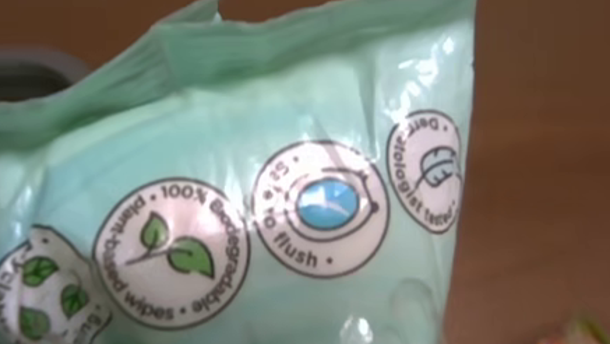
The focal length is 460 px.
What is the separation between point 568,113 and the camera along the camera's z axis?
79.9 centimetres

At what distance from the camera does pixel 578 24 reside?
2.152ft

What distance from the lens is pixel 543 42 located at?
0.670 m

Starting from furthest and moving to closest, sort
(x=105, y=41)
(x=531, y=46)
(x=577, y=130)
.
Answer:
(x=577, y=130), (x=531, y=46), (x=105, y=41)

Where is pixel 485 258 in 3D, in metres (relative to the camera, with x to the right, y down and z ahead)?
(0.243, 0.116, 0.621)

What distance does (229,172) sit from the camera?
0.257 ft

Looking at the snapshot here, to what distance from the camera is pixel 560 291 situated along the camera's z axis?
1.979 ft

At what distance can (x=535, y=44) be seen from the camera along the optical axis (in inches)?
26.38

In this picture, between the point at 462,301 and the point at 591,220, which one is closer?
the point at 462,301

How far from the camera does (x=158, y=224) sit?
2.92 inches

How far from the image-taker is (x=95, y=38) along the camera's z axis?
552 mm

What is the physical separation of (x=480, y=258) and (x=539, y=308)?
91 millimetres

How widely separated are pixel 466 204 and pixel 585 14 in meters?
0.312

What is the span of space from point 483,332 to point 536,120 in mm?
420

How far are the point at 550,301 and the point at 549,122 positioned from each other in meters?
0.353

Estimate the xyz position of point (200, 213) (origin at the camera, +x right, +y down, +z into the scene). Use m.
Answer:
(-0.018, 0.007, 0.075)

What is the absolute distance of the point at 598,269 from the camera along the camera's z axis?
63.3 centimetres

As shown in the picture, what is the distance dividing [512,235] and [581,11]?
32.5cm

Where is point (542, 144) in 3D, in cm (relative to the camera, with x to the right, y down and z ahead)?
(39.8, -4.6, 77.4)

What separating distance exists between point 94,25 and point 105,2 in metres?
0.037

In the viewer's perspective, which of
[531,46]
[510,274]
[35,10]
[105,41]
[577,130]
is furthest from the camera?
[577,130]

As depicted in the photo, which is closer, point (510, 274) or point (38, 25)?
point (38, 25)

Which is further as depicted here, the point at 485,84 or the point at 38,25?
the point at 485,84
